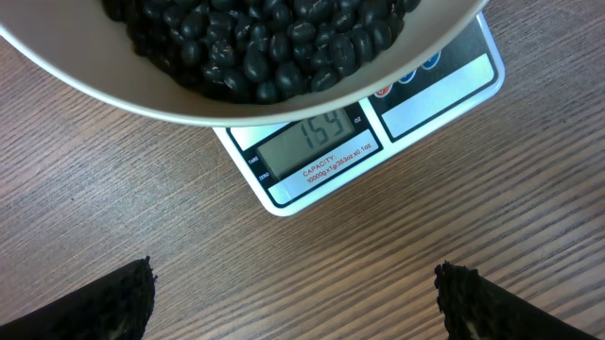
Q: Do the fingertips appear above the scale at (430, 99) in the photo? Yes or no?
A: no
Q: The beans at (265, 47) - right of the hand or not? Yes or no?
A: no
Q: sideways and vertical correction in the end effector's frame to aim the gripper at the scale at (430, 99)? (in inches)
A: right by 2.7 in and up by 1.3 in
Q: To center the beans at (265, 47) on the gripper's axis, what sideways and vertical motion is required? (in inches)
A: left by 0.7 in and up by 2.4 in
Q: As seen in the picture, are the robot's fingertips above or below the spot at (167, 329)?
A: above
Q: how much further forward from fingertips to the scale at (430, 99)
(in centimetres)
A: around 9.4 cm
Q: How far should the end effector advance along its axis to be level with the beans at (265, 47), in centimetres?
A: around 7.9 cm
